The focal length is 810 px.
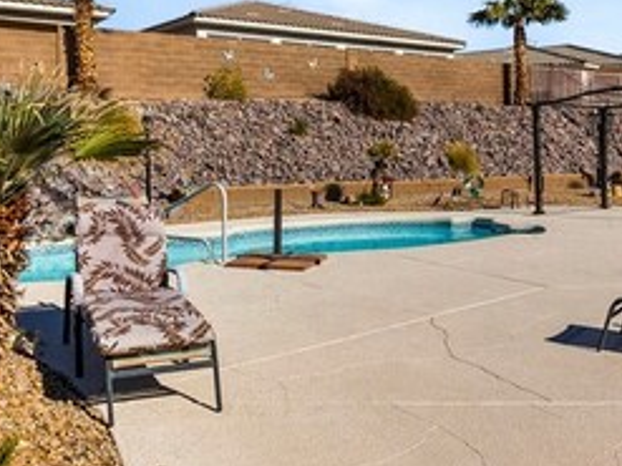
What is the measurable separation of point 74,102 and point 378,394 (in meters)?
2.86

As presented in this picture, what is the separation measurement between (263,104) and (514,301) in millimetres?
19143

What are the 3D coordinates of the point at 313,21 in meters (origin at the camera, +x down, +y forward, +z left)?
(-10.69, 40.05, -0.09)

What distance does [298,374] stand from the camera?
19.5ft

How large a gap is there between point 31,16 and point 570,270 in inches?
902

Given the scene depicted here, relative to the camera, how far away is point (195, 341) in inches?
204

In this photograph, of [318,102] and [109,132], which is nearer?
[109,132]

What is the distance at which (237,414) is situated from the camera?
5.12 m

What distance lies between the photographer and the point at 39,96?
146 inches

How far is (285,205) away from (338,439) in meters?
16.7

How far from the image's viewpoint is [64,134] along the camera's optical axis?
11.8ft

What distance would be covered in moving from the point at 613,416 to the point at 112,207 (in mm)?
3848

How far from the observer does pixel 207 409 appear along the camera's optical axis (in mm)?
5232

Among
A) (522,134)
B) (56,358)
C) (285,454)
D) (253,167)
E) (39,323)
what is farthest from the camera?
(522,134)

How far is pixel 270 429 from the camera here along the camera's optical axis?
4865 millimetres

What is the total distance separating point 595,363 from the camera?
6.11m

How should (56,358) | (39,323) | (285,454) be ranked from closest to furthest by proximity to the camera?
(285,454) → (56,358) → (39,323)

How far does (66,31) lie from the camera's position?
77.7 feet

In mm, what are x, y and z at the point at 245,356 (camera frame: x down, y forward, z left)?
(934, 6411, 517)

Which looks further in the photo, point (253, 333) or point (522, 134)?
point (522, 134)

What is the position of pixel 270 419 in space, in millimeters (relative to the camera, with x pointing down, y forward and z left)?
(1102, 5032, 251)

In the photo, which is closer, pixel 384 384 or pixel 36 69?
pixel 36 69

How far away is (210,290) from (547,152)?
78.5ft
